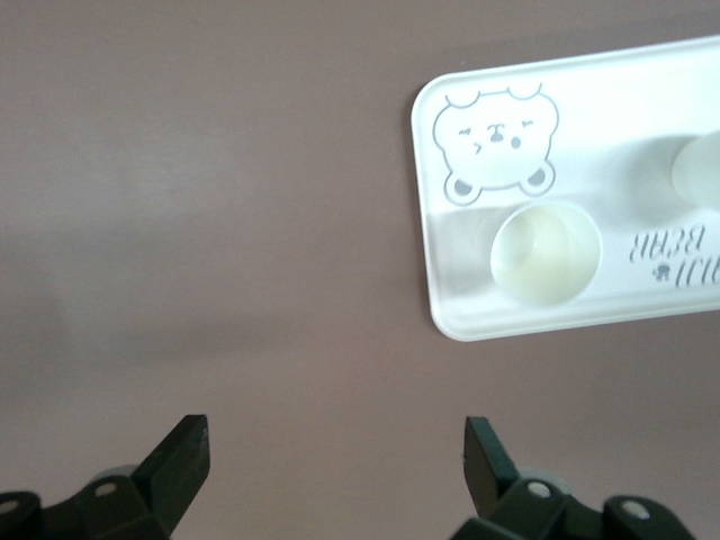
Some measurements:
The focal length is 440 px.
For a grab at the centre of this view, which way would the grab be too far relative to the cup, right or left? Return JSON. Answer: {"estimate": "left"}
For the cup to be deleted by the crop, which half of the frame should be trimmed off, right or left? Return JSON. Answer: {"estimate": "right"}
